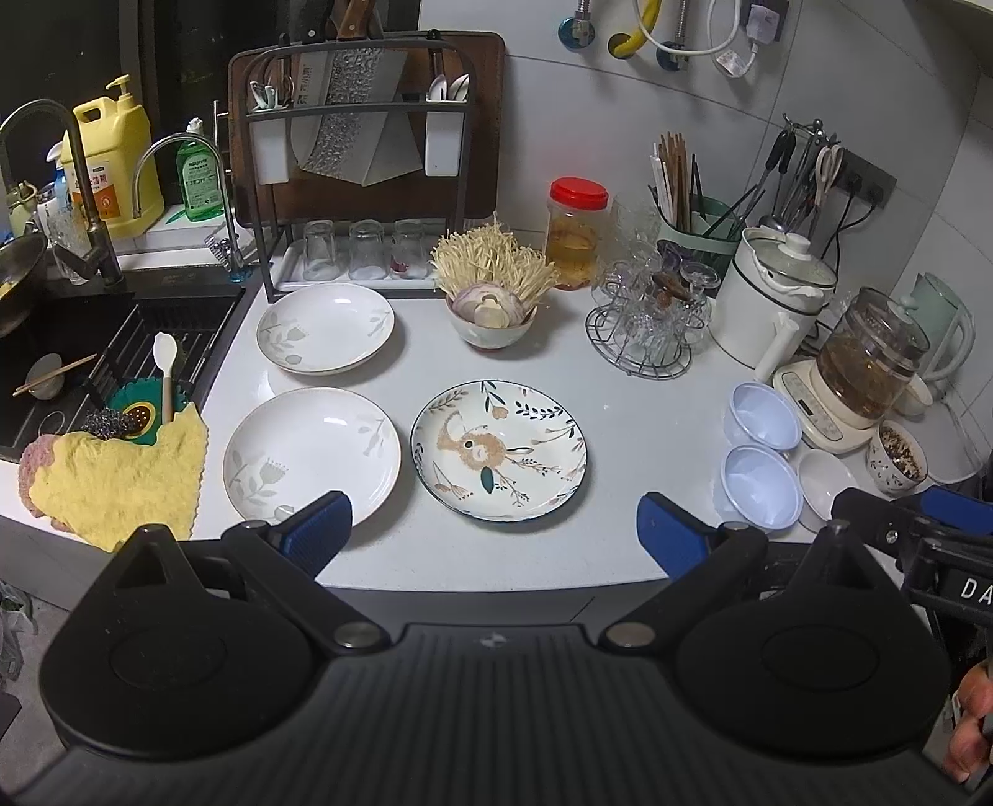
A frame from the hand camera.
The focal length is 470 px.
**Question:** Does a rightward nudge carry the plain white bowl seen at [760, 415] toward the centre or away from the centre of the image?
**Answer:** away from the centre

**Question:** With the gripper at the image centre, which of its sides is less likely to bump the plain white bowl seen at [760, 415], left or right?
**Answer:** left

